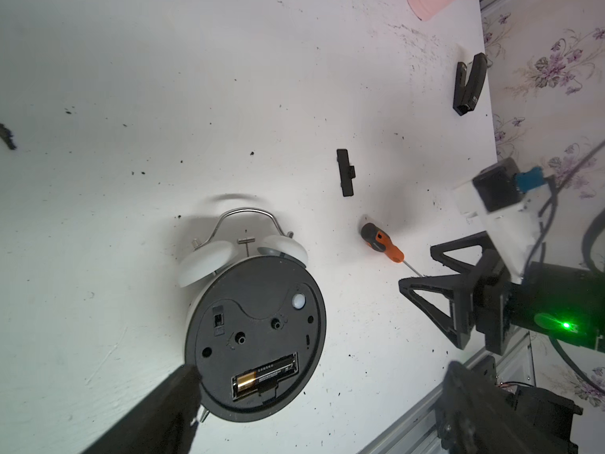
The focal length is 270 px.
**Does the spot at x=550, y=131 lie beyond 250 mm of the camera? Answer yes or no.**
yes

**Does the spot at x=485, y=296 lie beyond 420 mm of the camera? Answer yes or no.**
no

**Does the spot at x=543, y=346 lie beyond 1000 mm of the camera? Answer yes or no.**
no

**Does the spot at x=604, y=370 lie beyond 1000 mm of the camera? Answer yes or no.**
no

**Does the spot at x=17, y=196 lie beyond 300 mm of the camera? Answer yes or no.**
no

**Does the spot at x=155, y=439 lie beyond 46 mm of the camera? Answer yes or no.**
yes

